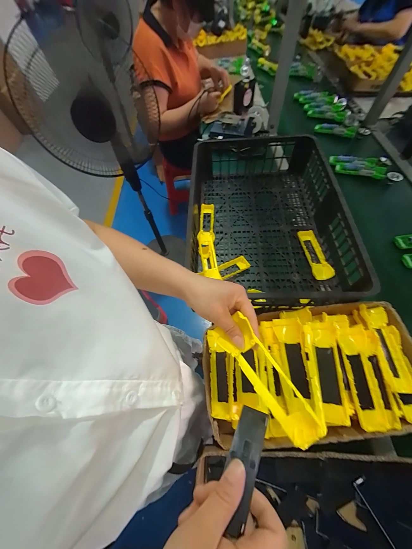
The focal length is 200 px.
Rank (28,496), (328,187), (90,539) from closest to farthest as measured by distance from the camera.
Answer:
(28,496)
(90,539)
(328,187)

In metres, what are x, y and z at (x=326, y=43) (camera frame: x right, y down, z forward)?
(0.938, -1.806, 1.567)

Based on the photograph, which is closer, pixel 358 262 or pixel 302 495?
pixel 302 495

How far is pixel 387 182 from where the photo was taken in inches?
29.95

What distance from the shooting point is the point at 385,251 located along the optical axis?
2.066 ft

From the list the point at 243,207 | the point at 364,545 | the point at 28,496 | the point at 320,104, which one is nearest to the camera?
the point at 28,496

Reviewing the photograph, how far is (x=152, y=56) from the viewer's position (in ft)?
3.069

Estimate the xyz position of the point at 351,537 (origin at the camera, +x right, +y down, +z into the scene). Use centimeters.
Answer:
(24.5, 44.3, 33.7)

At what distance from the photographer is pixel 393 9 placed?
57.23 inches

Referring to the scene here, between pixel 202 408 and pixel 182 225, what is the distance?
153.6 cm

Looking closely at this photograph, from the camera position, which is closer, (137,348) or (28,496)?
(28,496)

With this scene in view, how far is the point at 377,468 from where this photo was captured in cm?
36.6

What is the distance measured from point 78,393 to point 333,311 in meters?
0.497

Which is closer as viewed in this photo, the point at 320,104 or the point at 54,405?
the point at 54,405

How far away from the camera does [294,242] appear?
63.5cm

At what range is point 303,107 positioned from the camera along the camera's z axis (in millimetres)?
1073

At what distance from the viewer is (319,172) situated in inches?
25.53

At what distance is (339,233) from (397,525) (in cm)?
56.5

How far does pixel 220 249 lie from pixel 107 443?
1.748 feet

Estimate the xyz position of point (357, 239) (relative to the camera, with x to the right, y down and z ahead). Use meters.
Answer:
(0.352, -0.081, 0.467)

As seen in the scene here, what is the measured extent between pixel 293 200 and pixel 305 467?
0.732 metres

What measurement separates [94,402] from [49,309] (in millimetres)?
89

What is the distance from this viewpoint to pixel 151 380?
221 mm
